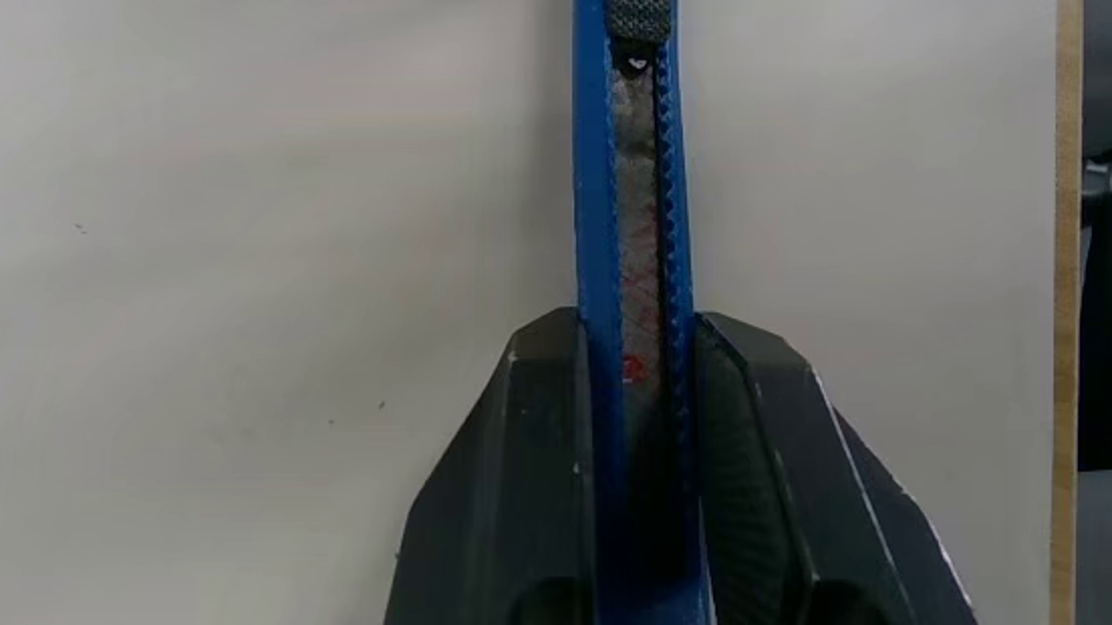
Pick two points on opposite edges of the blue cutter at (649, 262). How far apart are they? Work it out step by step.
True size ≈ 1.4 cm
Opposite edges: (578, 266), (690, 260)
Apparent size = sqrt((690 - 578)^2 + (266 - 260)^2) = 112 px
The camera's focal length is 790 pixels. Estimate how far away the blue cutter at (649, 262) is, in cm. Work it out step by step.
Depth = focal length * true size / apparent size = 790 * 1.4 / 112 = 9.9 cm
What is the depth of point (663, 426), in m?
0.092
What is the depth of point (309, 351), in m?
0.095
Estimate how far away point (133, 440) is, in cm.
9.1
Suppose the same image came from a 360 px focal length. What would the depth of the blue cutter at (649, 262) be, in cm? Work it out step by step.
Depth = focal length * true size / apparent size = 360 * 1.4 / 112 = 4.5 cm
